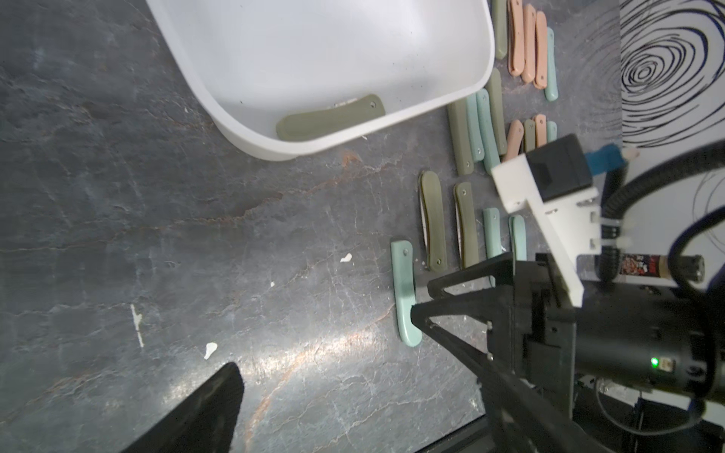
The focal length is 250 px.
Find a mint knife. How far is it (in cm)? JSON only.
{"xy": [404, 274], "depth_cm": 24.4}
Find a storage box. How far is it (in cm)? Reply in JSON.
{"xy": [313, 47], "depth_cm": 21.0}
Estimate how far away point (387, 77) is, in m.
0.244
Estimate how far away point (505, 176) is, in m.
0.161
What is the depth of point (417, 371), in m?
0.257
